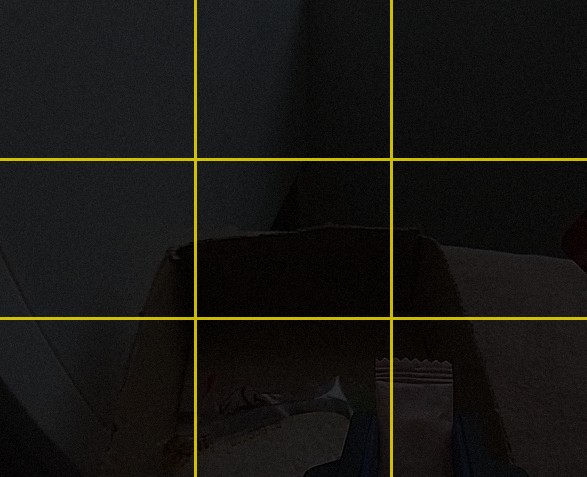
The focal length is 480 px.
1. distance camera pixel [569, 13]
around 56.9 cm
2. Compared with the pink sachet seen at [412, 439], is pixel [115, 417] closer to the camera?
no
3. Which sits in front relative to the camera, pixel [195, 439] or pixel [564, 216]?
pixel [195, 439]
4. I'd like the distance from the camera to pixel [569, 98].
around 64.0 cm
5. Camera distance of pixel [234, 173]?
around 49.5 cm
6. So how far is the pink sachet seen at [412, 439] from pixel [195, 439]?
around 10.4 cm
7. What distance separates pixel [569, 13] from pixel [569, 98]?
around 14.3 cm
